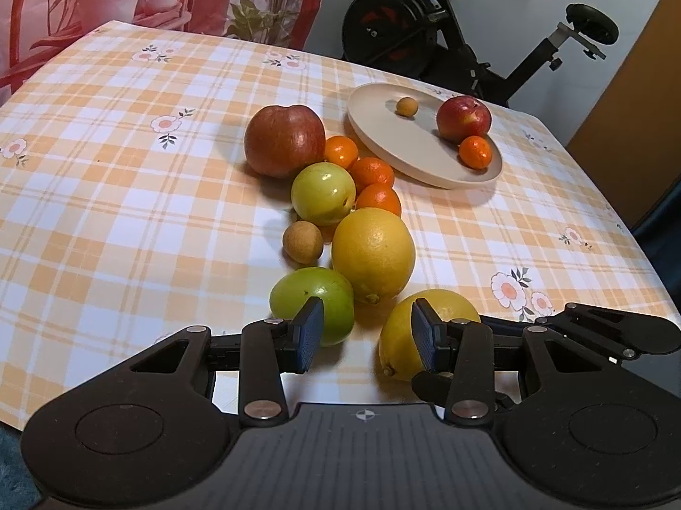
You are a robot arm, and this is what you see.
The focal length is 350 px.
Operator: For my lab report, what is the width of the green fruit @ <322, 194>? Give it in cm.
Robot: around 4.6 cm
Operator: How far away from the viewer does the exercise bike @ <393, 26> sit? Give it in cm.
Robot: around 130.0 cm
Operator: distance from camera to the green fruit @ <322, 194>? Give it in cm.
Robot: around 24.2 cm
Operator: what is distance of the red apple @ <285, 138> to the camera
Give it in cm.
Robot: around 25.1 cm
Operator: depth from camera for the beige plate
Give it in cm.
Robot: around 39.2 cm
